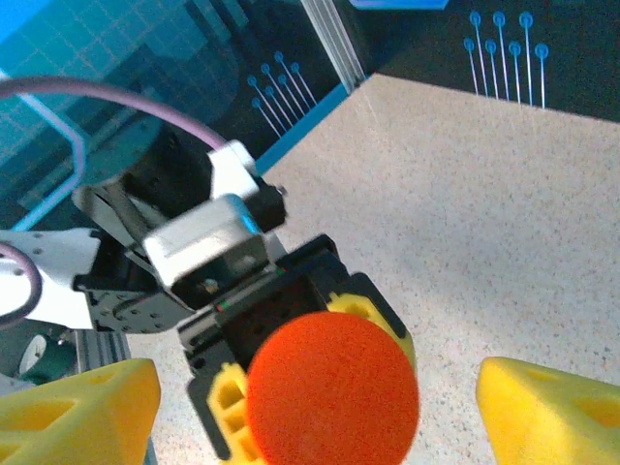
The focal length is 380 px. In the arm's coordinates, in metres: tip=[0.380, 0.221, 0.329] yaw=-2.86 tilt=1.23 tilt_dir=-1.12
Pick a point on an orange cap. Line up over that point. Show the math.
Orange cap: at (332, 387)
Spot straight below the gripper: (332, 389)
Gap right in the picture ≈ -0.001 m
Gap up in the picture ≈ 0.001 m
Picture right, in the arm's axes = (cos(yaw), sin(yaw)) = (cos(-2.86), sin(-2.86)) = (-0.961, -0.278)
Picture up, in the arm's axes = (-sin(yaw), cos(yaw)) = (0.278, -0.961)
Move = gap right · picture right + gap up · picture up = -0.001 · (-0.961, -0.278) + 0.001 · (0.278, -0.961) = (0.001, -0.001) m
Goal = tip + move = (0.380, 0.221) + (0.001, -0.001) = (0.381, 0.220) m
Length of the move = √(0.001² + (-0.001)²) = 0.001 m
Lined up before the move (within 0.02 m)? 0.001 < 0.02, so yes
